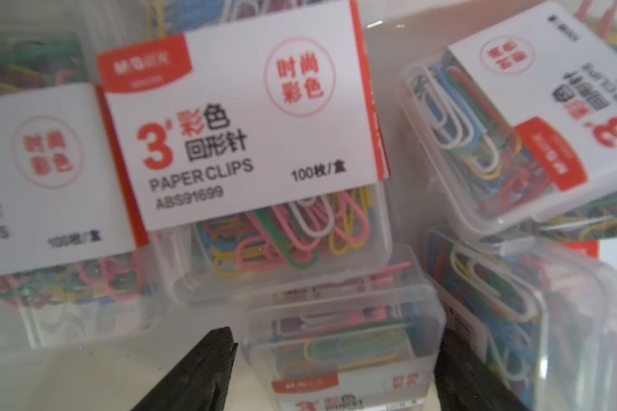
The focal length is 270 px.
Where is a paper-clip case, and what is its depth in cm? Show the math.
Location: (341, 342)
Opposite edges: (263, 385), (444, 318)
Size in pixels = sqrt((444 - 263)**2 + (385 - 318)**2) = 193 px
True size ~ 5.0 cm
Depth = focal length * true size / size in pixels = 270 * 5.0 / 193 = 7.0 cm
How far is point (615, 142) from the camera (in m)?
0.061
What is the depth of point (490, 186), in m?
0.066
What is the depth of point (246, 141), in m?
0.051
